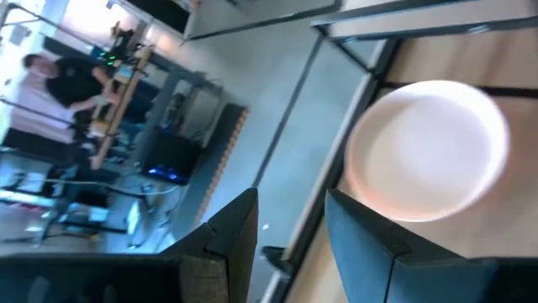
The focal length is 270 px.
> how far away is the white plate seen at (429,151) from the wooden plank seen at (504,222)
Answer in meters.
0.110 metres
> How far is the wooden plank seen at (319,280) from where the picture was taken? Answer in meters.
0.405 metres
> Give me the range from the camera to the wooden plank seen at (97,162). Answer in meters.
2.632 metres
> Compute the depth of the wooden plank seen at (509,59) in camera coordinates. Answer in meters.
0.314 metres
